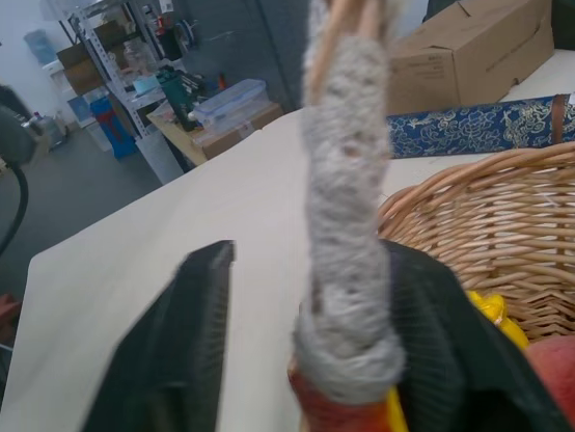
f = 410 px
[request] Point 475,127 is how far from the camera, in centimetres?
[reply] 43.8 cm.
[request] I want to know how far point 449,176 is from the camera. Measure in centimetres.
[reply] 21.8 cm.
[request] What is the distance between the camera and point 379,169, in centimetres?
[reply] 6.5 cm.
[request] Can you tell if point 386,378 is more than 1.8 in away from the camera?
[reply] Yes.
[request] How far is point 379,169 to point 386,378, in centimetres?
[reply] 3.4 cm.
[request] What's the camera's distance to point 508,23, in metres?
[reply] 0.479 m.
